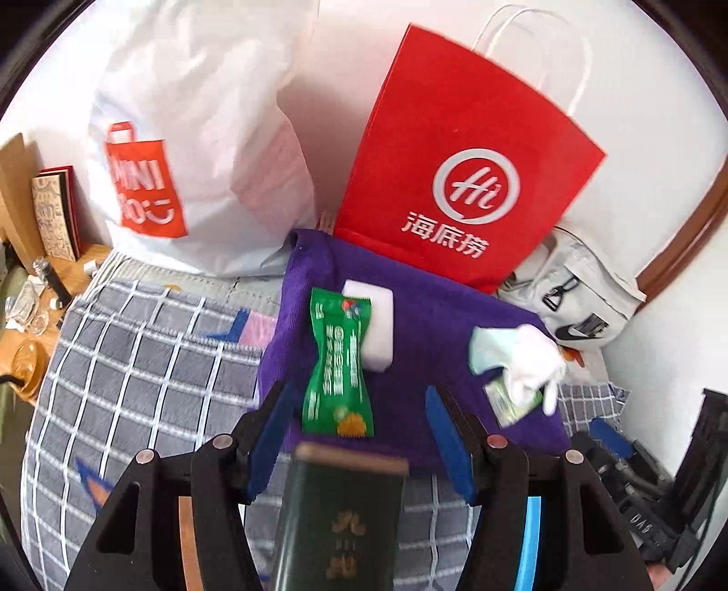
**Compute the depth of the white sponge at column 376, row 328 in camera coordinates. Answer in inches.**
around 10.0 in

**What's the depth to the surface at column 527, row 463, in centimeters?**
around 6.2 cm

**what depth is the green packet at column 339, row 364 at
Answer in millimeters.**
around 221 mm

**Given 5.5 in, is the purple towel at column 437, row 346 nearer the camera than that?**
no

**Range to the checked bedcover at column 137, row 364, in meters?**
around 0.191 m

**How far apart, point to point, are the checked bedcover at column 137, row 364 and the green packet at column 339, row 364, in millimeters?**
around 188 mm

